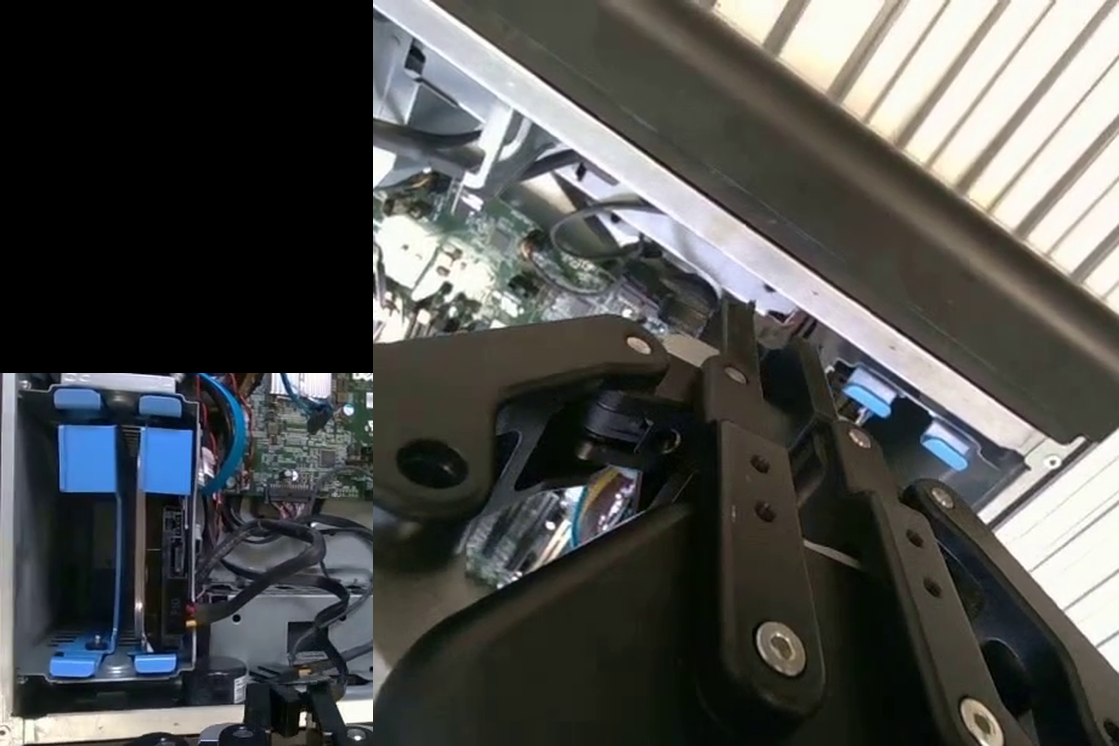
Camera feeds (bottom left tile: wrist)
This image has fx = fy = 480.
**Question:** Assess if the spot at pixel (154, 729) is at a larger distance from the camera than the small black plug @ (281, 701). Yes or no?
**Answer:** Yes

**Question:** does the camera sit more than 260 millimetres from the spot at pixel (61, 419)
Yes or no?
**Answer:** No

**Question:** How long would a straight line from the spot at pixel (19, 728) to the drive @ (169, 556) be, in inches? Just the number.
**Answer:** 3.3

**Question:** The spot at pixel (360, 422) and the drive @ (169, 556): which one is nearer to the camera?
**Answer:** drive @ (169, 556)

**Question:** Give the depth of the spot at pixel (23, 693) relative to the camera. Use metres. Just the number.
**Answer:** 0.188

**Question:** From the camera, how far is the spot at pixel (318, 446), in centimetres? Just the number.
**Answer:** 34.0

